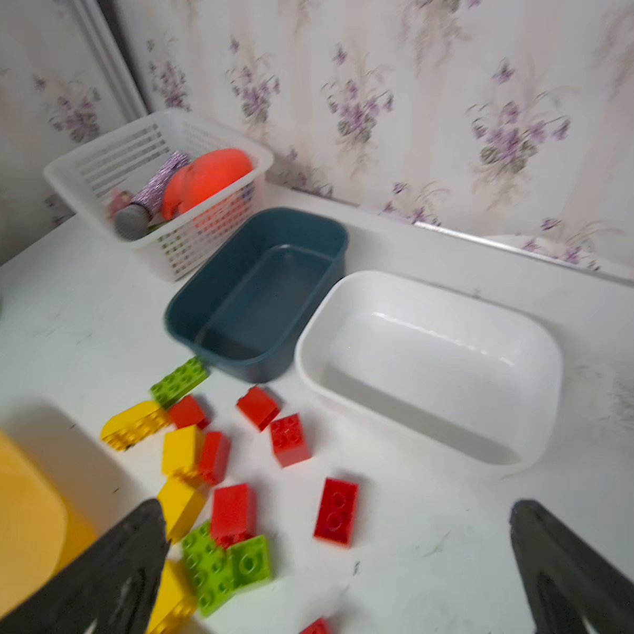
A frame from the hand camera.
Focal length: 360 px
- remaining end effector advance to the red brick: 15 cm
